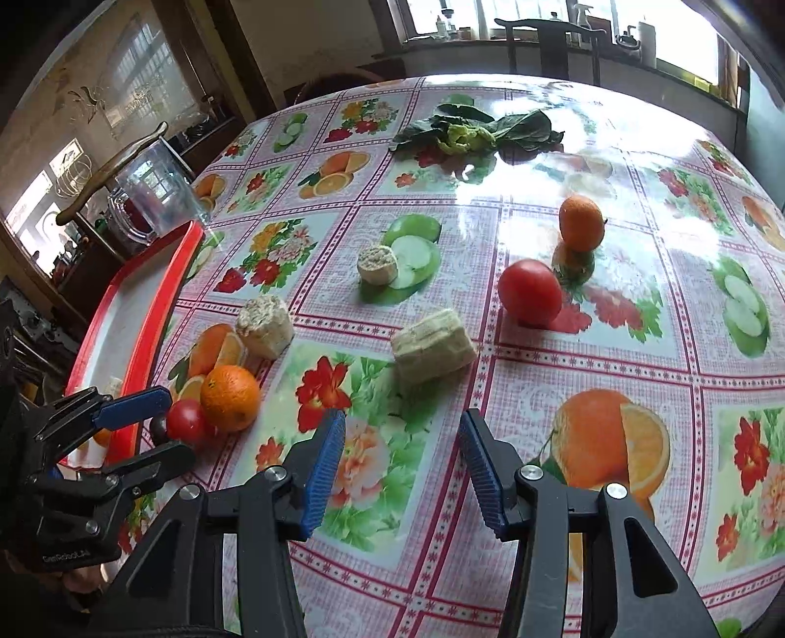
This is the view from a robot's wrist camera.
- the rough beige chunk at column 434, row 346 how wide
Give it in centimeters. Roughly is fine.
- I'd put it at 3 cm.
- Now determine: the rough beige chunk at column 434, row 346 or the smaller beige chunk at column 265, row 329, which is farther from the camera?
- That would be the smaller beige chunk.
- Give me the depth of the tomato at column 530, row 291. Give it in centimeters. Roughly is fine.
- It's about 13 cm away.
